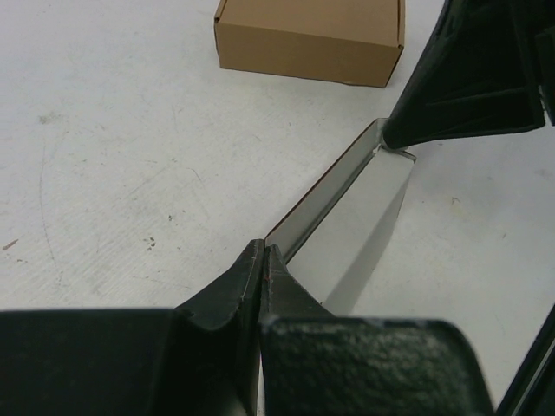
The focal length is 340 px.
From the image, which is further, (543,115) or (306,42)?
(306,42)

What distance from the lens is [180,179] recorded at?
0.30 meters

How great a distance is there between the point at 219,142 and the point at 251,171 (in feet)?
0.14

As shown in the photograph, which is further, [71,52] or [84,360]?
[71,52]

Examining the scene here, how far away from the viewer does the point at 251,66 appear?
35.5cm

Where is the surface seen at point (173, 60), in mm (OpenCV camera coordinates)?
(-109, -163, 364)

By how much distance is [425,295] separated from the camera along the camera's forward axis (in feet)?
0.86

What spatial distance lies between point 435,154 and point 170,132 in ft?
0.83

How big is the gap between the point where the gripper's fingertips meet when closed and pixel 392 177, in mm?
102

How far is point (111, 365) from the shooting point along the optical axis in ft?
0.10

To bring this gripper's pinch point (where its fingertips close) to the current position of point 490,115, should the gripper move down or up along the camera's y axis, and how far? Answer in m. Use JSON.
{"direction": "up", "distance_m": 0.067}

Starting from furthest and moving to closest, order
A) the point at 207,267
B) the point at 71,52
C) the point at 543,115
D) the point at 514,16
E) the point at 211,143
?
the point at 71,52 > the point at 211,143 > the point at 207,267 > the point at 543,115 > the point at 514,16

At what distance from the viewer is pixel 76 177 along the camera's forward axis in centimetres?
29.6

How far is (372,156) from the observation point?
0.22 m

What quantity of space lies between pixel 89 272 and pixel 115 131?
0.14 m

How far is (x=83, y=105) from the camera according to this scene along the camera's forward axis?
1.090 ft

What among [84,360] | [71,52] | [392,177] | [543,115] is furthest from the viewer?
[71,52]

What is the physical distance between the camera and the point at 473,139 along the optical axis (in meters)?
0.33

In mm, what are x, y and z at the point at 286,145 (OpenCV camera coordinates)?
(10, -63, 321)

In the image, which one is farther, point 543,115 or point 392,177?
point 392,177

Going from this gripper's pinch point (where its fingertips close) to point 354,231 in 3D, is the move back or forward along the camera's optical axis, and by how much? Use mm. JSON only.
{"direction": "forward", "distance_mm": 31}

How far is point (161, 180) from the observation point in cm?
29.8

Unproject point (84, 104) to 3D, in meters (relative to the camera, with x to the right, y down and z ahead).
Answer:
(-0.188, -0.106, 0.333)

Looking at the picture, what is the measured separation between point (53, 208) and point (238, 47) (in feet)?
0.74

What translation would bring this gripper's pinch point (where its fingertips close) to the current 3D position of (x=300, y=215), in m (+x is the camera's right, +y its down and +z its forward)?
(0.018, -0.015, 0.024)

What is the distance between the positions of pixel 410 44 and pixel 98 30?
0.36 meters

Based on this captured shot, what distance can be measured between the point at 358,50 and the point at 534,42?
203 mm
